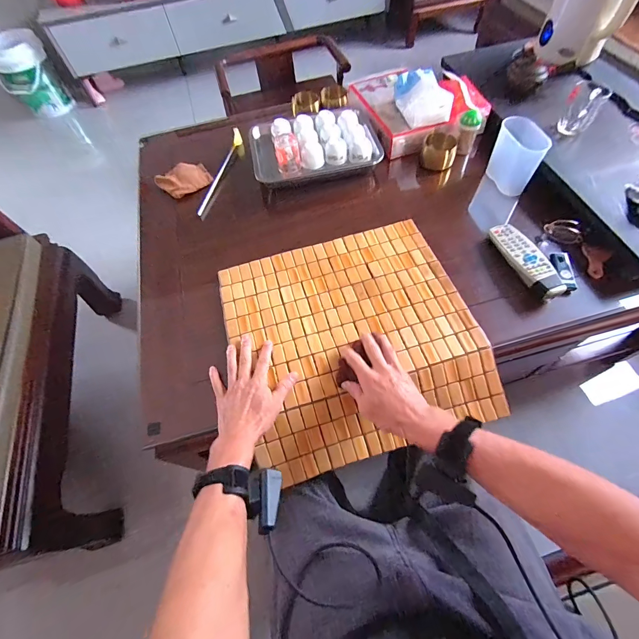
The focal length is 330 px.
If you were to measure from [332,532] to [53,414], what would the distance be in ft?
2.44

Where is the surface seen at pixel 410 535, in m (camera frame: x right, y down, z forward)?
(0.133, 0.318, 0.491)

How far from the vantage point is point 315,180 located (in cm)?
81.8

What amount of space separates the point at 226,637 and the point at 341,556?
21.9 centimetres

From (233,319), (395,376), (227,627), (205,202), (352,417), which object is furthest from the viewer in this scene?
(205,202)

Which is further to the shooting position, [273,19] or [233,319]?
[273,19]

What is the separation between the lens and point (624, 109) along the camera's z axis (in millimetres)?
797

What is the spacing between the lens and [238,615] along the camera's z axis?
0.30 m

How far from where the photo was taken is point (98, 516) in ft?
2.73

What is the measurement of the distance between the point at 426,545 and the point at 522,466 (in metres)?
0.22

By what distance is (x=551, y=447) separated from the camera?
42.27 inches

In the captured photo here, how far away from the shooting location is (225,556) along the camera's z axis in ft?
1.06

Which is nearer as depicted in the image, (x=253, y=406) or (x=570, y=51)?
(x=253, y=406)

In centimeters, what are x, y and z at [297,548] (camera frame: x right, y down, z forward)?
(-3.1, 32.6, 47.7)

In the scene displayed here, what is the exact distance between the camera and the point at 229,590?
306 millimetres

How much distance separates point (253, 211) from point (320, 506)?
2.137ft

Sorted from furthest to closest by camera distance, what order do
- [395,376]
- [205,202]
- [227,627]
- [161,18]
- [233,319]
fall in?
[161,18], [205,202], [233,319], [395,376], [227,627]

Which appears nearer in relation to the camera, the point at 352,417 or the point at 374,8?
the point at 352,417

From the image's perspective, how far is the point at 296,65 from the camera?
5.035 feet

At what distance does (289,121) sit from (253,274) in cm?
43.8

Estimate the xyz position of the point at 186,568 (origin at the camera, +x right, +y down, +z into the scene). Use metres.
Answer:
(-0.121, 0.227, 0.304)

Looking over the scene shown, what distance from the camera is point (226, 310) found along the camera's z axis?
620 mm

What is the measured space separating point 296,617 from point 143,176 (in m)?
0.96
